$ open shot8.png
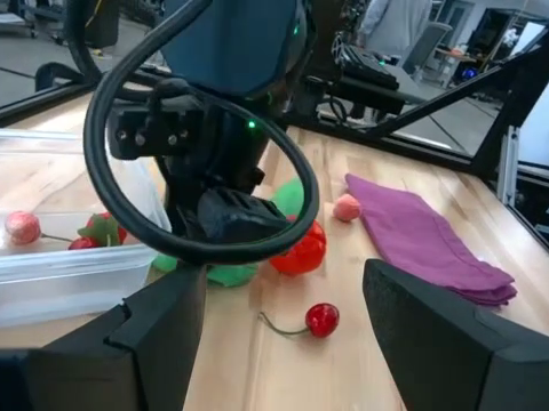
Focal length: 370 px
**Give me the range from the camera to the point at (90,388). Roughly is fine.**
approx. 4 cm

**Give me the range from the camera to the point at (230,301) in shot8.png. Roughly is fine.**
approx. 27 cm

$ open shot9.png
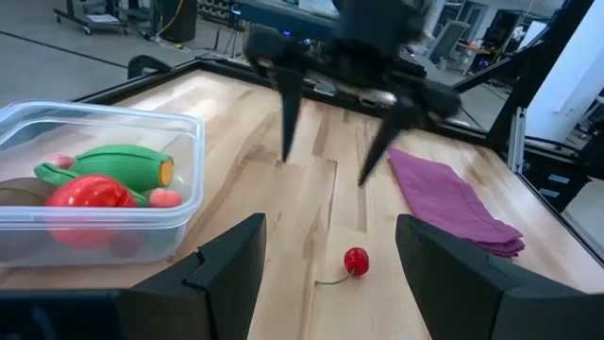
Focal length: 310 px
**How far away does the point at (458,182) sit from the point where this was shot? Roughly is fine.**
approx. 42 cm

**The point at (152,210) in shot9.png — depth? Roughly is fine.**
approx. 20 cm

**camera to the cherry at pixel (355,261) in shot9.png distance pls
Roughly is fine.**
approx. 26 cm

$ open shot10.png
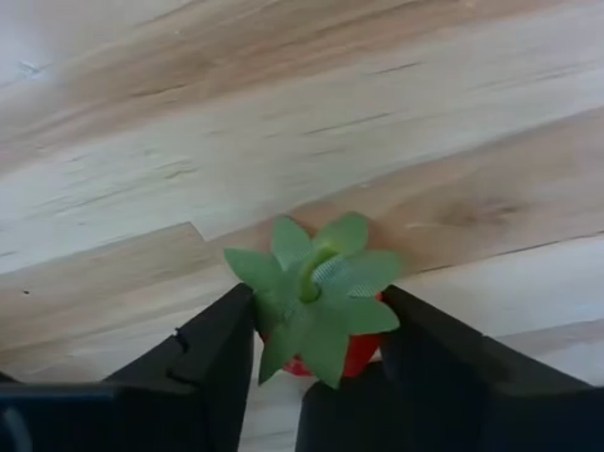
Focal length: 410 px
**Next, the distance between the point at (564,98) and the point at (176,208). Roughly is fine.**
approx. 8 cm

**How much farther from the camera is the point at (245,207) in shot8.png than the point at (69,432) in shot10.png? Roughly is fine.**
14 cm

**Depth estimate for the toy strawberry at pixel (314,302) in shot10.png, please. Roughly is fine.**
approx. 9 cm

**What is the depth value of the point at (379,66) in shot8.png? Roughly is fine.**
approx. 83 cm

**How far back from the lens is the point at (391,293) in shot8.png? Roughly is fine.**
approx. 9 cm

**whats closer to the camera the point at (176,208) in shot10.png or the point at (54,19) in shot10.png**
the point at (54,19) in shot10.png

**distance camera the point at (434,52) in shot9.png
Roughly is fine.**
approx. 199 cm

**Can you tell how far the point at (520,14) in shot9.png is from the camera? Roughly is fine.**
approx. 330 cm

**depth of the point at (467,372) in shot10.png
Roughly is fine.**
approx. 6 cm

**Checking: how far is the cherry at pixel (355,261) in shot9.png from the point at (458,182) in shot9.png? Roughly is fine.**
approx. 24 cm

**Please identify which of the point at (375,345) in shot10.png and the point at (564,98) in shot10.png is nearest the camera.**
the point at (564,98) in shot10.png

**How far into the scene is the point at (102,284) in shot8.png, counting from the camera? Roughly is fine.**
approx. 22 cm

